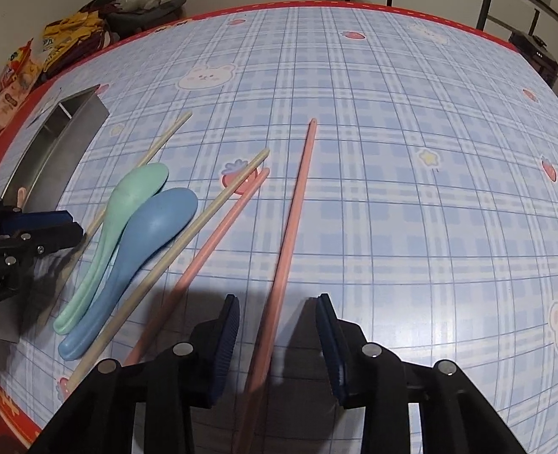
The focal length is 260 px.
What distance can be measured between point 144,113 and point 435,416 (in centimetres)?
30.2

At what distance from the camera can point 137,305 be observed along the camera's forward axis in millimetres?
139

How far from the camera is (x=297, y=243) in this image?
0.479ft

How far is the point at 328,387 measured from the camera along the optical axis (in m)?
0.11

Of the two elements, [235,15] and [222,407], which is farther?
[235,15]

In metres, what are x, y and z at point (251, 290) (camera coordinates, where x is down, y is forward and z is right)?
(0.034, 0.138, -0.015)

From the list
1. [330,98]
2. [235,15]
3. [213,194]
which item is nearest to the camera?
[213,194]

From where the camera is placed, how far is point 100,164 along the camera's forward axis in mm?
200

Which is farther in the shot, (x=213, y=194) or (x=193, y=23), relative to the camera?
(x=193, y=23)

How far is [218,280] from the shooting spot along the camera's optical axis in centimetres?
14.2

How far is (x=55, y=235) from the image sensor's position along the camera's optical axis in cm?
12.1

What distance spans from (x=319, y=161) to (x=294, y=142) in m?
0.02

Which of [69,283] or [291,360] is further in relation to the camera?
[69,283]

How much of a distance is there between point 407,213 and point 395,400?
0.12 metres

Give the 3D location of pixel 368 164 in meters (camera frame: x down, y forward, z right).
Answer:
(-0.042, 0.164, 0.060)

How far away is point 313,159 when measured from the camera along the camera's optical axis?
6.69 inches

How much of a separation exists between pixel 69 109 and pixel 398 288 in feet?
1.31

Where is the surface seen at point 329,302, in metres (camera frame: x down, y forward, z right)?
(0.032, 0.107, 0.022)

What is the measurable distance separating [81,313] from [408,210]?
0.23 meters

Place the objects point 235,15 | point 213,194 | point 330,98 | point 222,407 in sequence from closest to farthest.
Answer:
point 222,407 → point 213,194 → point 330,98 → point 235,15

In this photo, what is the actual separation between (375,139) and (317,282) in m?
0.11

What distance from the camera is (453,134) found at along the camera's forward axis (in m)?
0.17

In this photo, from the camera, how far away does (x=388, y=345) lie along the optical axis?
0.12m
